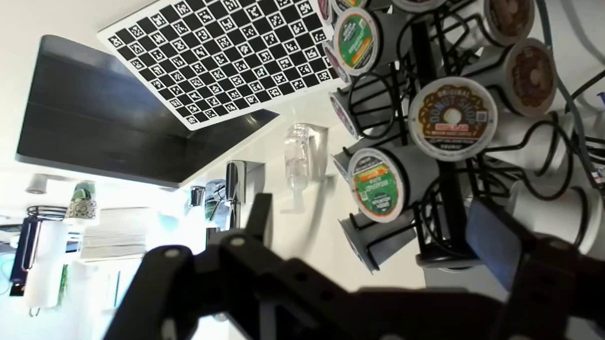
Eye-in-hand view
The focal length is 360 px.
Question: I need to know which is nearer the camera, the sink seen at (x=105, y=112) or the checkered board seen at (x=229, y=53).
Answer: The checkered board is closest.

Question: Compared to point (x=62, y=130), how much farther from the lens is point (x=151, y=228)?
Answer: Approximately 381 millimeters.

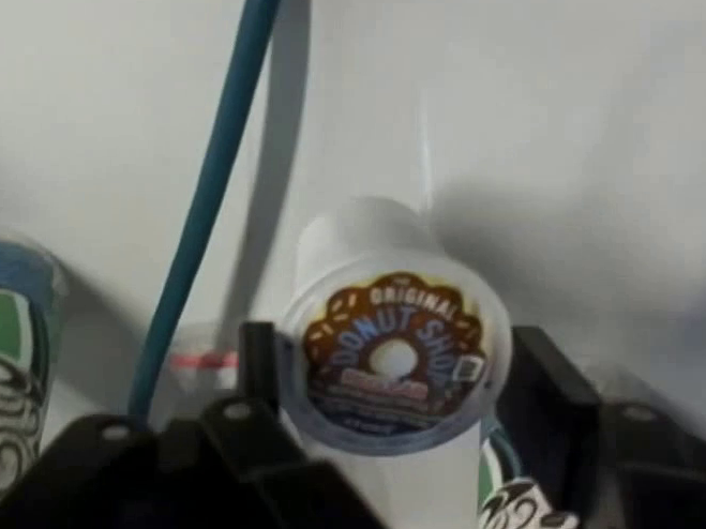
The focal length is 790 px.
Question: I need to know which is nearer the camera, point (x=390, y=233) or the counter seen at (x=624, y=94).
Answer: Point (x=390, y=233) is closest.

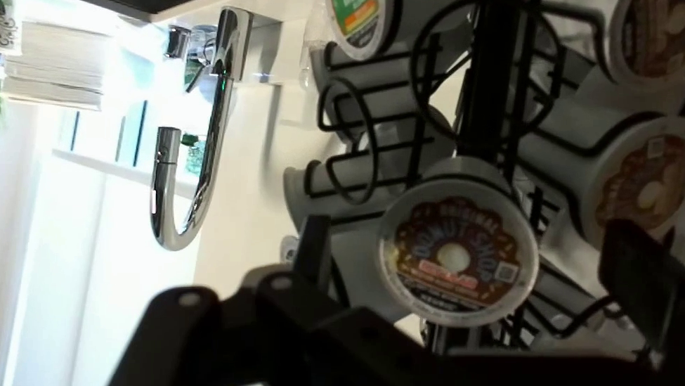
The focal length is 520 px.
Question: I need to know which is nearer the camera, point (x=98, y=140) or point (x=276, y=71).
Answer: Point (x=276, y=71) is closest.

